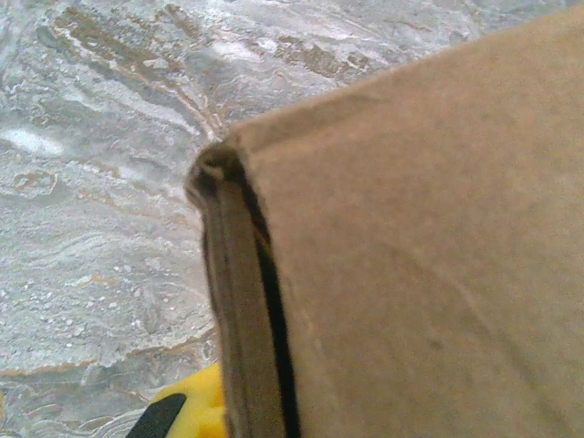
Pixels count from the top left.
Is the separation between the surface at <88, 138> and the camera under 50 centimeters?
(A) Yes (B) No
(A) Yes
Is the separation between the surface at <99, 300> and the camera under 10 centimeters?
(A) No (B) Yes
(A) No
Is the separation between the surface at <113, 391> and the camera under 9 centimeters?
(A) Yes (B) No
(B) No
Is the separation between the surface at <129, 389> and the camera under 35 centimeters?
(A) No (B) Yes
(B) Yes
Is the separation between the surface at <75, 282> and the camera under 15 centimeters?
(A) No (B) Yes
(A) No
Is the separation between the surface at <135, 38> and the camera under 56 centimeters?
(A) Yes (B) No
(A) Yes
